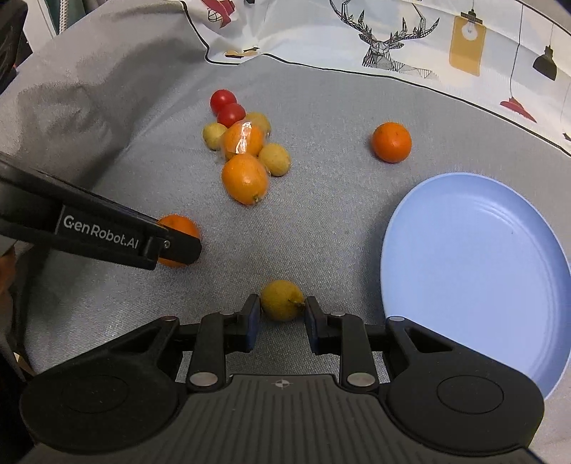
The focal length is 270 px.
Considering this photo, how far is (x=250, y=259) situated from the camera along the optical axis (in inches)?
7.73

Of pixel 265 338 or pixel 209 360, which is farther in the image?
pixel 265 338

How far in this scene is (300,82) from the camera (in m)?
0.310

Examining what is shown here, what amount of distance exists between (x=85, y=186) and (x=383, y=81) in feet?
1.328

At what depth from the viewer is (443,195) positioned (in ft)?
0.639

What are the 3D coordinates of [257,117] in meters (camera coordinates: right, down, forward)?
(-0.026, -0.121, 0.245)

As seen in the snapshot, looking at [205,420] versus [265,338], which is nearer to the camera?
[205,420]

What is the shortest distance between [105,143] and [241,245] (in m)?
0.223

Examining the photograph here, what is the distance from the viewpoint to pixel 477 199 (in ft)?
0.636

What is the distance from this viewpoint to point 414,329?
83 mm

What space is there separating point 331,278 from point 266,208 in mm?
78

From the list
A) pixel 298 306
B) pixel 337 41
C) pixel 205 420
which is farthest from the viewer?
pixel 337 41

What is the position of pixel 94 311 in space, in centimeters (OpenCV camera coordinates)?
(-16.2, 6.1, 18.1)

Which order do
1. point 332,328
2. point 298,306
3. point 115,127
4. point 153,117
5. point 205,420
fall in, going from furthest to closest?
point 153,117 > point 115,127 > point 298,306 > point 332,328 > point 205,420

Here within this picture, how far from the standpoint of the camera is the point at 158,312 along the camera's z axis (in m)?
0.179

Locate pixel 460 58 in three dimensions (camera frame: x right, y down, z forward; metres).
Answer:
(0.315, -0.322, 0.311)

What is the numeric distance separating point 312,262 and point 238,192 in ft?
0.255

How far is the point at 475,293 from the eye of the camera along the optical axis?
16.4 cm

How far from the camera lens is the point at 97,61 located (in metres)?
0.185

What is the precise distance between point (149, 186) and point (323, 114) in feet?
0.663

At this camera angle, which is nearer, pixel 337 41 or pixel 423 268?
pixel 423 268

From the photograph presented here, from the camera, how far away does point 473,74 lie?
0.313m

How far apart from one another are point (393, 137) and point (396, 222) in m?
0.096
